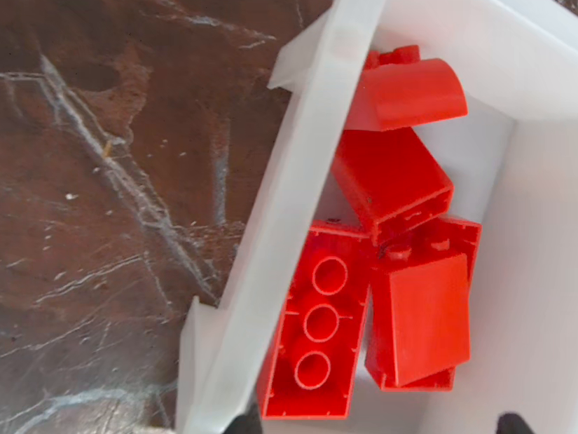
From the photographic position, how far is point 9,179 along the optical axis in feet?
0.561

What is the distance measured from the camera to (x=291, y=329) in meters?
0.174

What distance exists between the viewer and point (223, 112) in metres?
0.179

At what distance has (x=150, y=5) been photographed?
0.169 metres

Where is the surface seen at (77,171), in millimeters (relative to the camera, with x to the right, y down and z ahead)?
(-68, -15, 174)

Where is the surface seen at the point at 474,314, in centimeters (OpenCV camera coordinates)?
(8.1, 3.9, 19.7)

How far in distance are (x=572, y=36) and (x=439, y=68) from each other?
43 mm

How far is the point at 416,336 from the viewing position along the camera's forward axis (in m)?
0.162

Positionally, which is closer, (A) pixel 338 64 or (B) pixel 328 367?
(A) pixel 338 64

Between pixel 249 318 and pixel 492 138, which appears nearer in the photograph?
pixel 249 318

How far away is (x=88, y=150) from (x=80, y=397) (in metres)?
0.080

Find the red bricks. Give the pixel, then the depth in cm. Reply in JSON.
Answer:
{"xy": [391, 249], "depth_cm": 16.4}

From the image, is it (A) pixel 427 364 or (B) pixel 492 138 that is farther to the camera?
(B) pixel 492 138

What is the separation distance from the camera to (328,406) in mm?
178

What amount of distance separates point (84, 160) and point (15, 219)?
0.088ft

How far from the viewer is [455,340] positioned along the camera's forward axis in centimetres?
16.6

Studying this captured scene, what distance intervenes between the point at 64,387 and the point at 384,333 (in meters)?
0.111

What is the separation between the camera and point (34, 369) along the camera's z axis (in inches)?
7.17
